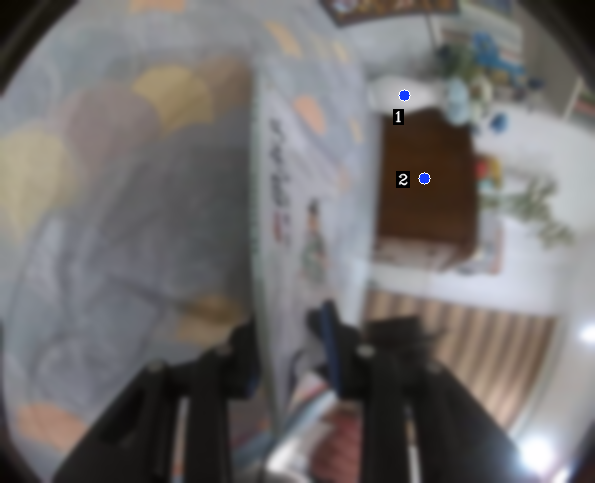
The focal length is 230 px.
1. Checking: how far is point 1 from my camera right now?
0.343 m.
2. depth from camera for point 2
0.434 m.
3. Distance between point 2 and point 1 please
0.190 m.
